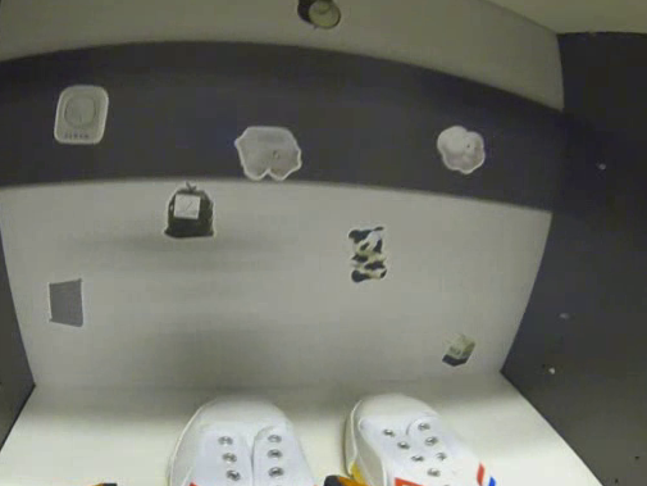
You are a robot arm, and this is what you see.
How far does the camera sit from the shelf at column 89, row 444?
Around 9.4 inches.
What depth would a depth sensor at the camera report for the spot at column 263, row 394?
The camera is 13.4 inches from the spot at column 263, row 394.
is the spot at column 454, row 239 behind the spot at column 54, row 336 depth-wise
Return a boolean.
True
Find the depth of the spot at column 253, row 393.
13.4 inches.
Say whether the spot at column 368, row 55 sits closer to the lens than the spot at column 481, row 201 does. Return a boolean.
True
